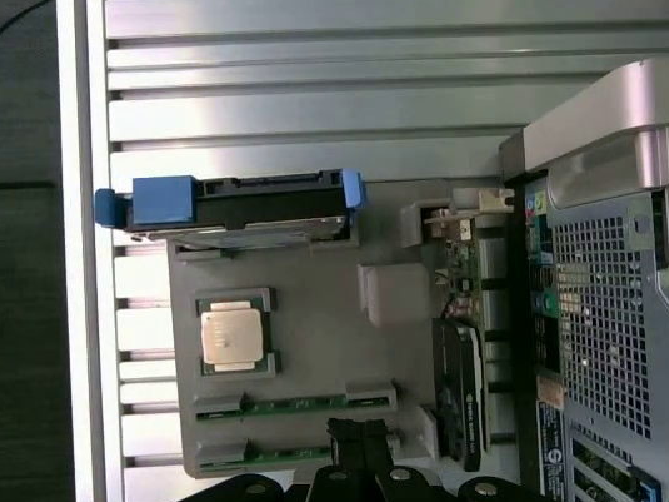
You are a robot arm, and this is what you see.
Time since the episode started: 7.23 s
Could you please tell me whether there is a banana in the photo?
No, there isn't.
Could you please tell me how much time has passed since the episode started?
7.23 s have passed since the episode started.
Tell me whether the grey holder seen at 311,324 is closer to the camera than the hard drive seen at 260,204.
no
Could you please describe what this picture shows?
A robot gripper is above a grey tray holding computer parts, including a processor and green circuit boards, on a ribbed metal table beside a computer case.
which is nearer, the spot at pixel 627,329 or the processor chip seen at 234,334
the spot at pixel 627,329
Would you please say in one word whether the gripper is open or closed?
Closed
